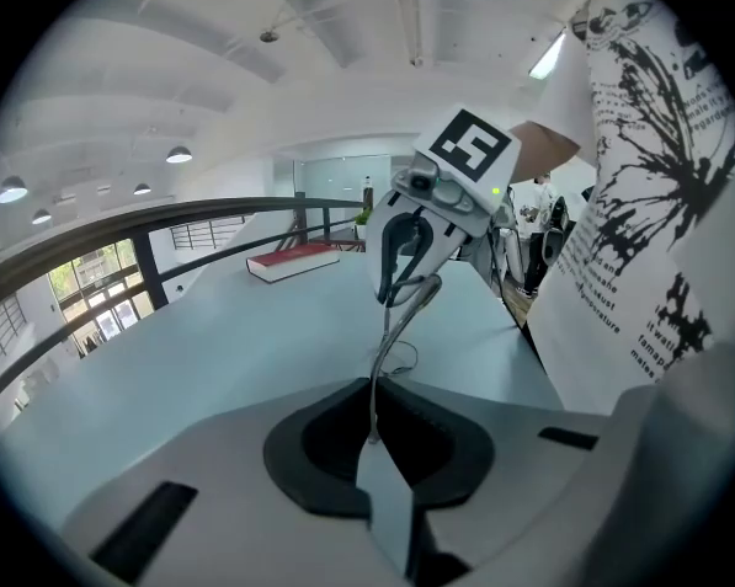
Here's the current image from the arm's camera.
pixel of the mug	No mug visible
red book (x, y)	(x=296, y=263)
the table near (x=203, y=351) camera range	24.7 cm
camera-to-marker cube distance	11.8 cm
